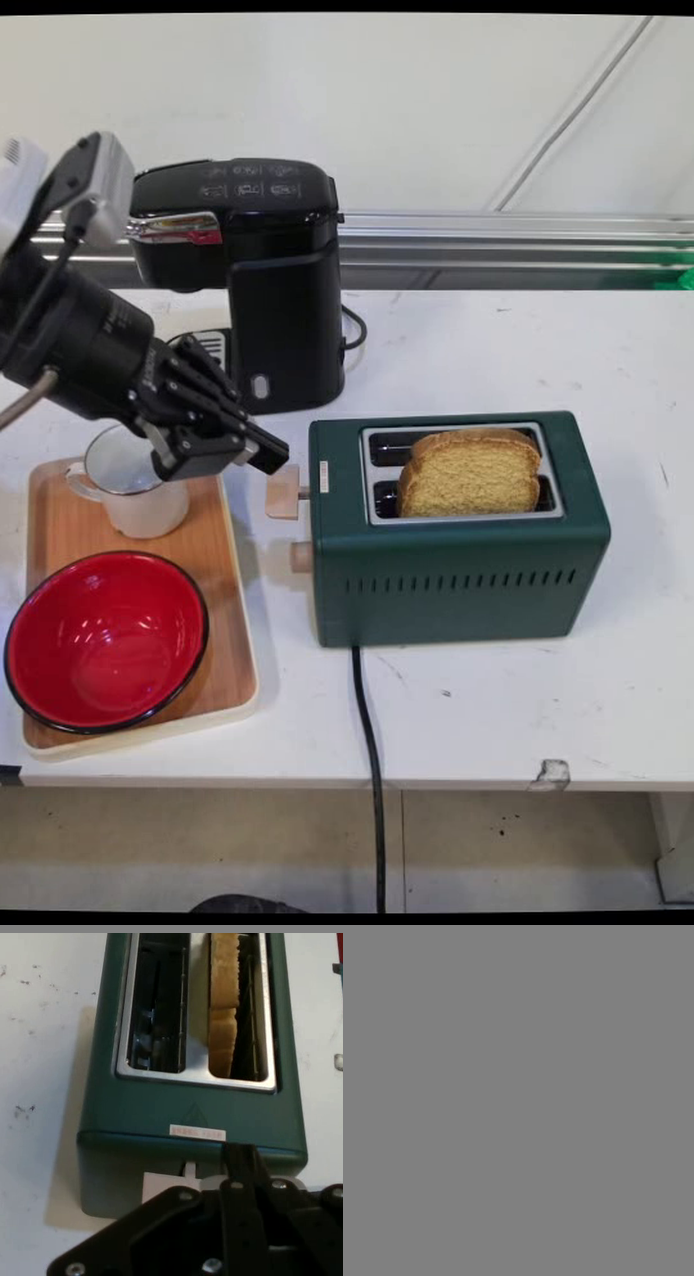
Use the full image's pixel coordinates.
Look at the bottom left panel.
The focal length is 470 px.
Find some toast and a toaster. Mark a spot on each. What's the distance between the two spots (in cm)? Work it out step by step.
Toast: at (223, 988), depth ≈ 25.0 cm
Toaster: at (140, 1136), depth ≈ 24.5 cm
Offset in the image plane ≈ 8.9 cm
Depth offset = 25.0 - 24.5 = 0.5 cm
Total distance = sqrt(offset in the image plane^2 + depth offset^2) = sqrt(8.9^2 + 0.5^2) = 8.9 cm
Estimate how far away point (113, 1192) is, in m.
0.311
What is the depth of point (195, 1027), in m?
0.284
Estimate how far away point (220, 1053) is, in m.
0.278
